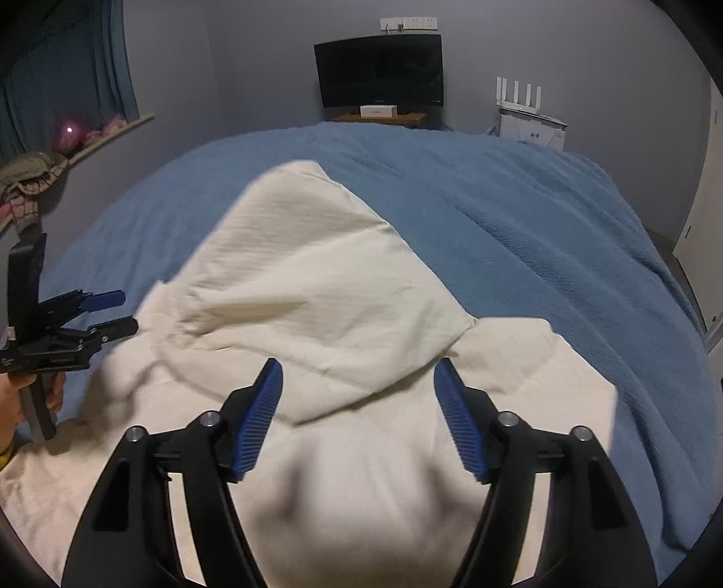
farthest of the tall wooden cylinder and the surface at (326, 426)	tall wooden cylinder not visible
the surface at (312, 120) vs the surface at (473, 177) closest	the surface at (473, 177)
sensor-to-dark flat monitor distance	44.8 in
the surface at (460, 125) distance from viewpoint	48.7 in
